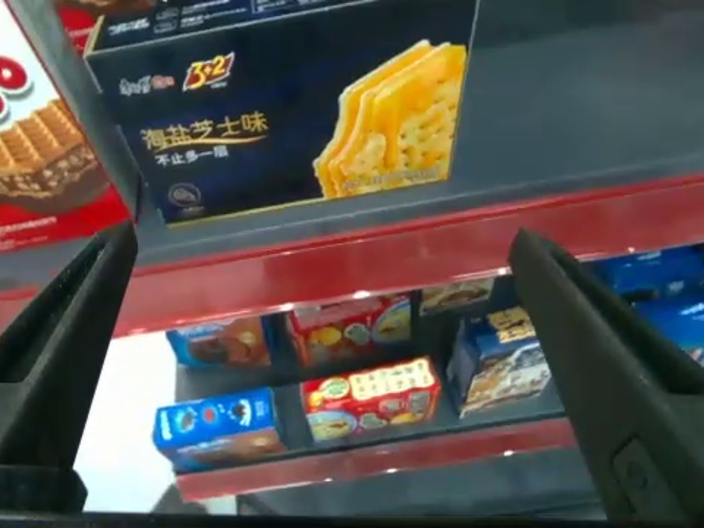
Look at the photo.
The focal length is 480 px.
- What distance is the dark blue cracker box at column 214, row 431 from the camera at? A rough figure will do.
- About 18 in.
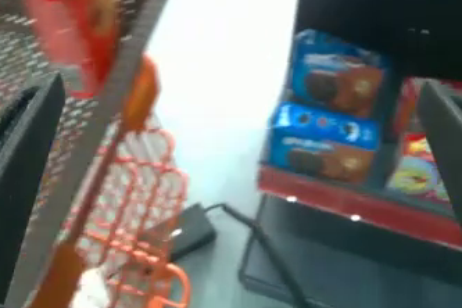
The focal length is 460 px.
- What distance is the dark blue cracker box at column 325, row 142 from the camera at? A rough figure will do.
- About 20 in.
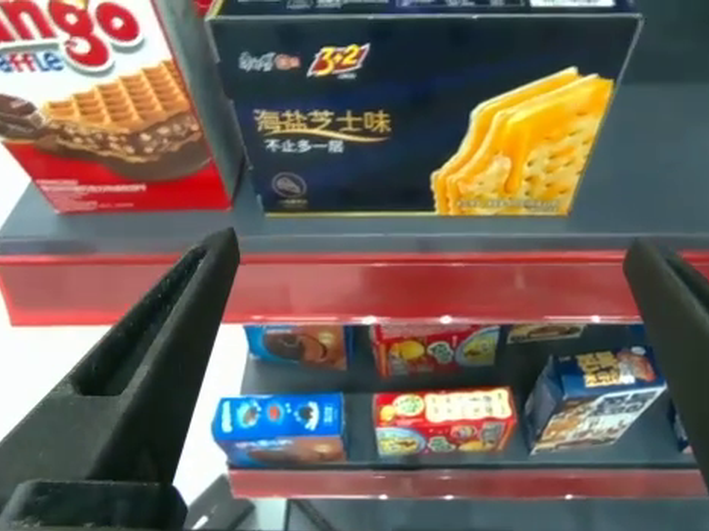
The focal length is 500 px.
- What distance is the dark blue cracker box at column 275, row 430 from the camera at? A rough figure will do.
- About 18 in.
